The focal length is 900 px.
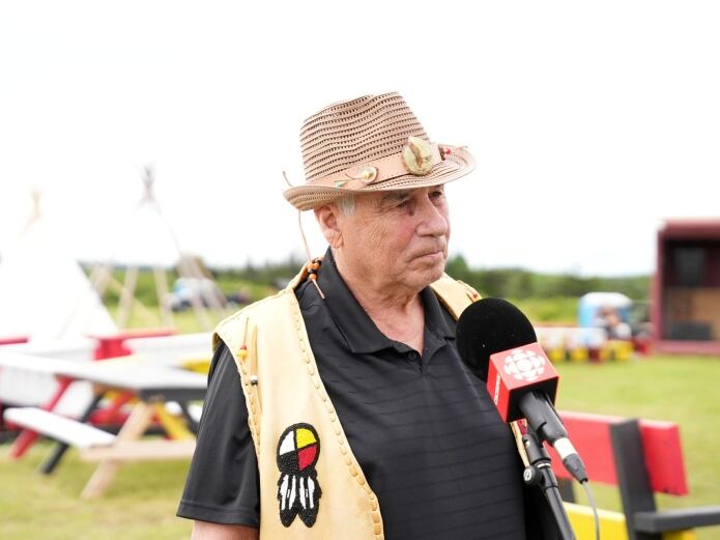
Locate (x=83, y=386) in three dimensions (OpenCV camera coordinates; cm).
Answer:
(-274, 115, 887)

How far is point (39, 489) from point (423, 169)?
18.3 feet

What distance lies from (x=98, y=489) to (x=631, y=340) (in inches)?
519

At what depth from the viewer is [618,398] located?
426 inches

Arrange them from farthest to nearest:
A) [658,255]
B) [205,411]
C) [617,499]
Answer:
[658,255]
[617,499]
[205,411]

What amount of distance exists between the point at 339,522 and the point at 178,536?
390cm

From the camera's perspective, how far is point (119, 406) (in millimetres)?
7799

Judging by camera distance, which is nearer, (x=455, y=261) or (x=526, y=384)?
(x=526, y=384)

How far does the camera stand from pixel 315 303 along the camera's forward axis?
7.00 ft

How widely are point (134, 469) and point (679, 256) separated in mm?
14286

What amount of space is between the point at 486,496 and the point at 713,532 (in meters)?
3.81

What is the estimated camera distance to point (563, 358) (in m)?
15.7

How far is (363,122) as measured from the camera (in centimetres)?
208

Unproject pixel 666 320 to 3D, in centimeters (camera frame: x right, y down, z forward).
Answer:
(621, 103, 1824)

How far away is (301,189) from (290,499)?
708mm

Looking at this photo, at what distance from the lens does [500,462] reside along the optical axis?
2045mm

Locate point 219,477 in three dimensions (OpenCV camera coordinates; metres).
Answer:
(-0.29, 0.43, 1.84)

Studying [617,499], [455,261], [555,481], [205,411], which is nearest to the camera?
[555,481]

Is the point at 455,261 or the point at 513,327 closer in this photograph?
the point at 513,327

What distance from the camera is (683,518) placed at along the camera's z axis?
298cm

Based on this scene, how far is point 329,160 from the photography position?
6.89 ft

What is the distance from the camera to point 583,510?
297 cm

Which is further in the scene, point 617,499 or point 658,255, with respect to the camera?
point 658,255
